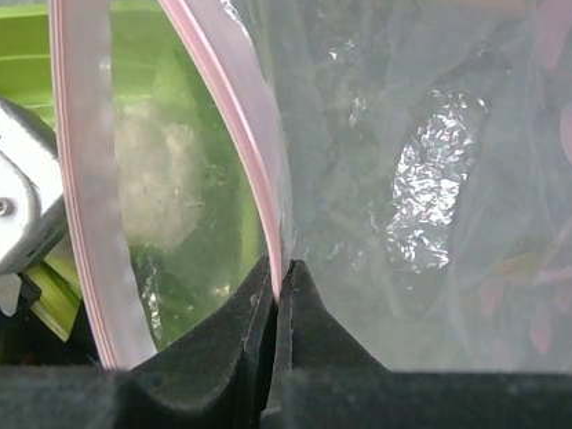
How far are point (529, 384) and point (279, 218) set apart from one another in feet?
0.301

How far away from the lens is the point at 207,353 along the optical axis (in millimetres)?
86

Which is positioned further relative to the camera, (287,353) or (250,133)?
(250,133)

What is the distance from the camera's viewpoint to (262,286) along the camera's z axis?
0.394 feet

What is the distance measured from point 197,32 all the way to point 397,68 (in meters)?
0.279

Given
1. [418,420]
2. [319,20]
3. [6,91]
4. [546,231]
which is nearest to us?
[418,420]

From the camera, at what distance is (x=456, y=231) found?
0.357 metres

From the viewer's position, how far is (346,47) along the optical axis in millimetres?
386

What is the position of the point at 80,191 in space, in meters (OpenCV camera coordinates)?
(-0.057, -0.007, 0.166)

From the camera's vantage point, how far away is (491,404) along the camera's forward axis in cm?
3.2

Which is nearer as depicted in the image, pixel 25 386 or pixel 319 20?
pixel 25 386

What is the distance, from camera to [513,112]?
36.4 cm

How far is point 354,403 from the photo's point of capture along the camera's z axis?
0.032 metres

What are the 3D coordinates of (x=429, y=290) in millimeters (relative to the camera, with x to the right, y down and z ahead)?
(86, 45, 355)

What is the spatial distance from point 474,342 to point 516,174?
10.4cm

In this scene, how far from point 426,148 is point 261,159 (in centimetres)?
26.4

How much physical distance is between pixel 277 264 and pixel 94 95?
7.6 cm

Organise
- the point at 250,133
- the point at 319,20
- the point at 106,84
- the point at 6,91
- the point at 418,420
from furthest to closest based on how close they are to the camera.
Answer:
the point at 6,91, the point at 319,20, the point at 106,84, the point at 250,133, the point at 418,420

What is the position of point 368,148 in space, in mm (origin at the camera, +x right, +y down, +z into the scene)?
(51, -41, 369)

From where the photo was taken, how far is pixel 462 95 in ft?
1.210

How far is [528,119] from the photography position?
36.3 centimetres

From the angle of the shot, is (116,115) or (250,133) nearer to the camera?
(250,133)

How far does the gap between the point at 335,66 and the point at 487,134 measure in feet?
0.344
